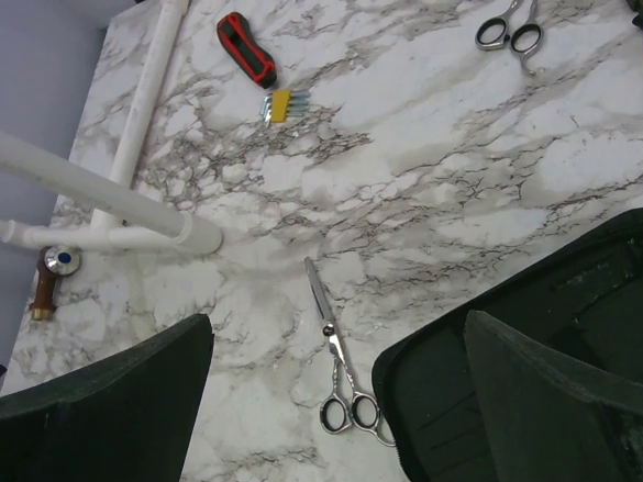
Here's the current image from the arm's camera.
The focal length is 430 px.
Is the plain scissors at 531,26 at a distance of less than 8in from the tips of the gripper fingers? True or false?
False.

